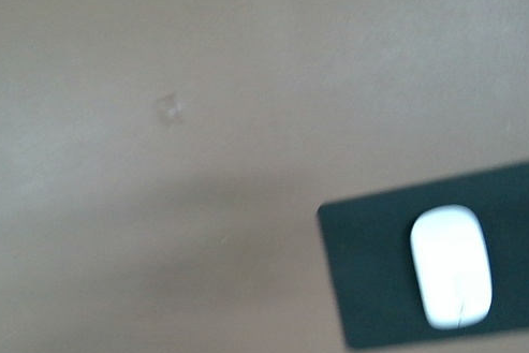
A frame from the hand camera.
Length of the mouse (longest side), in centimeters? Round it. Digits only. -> 12
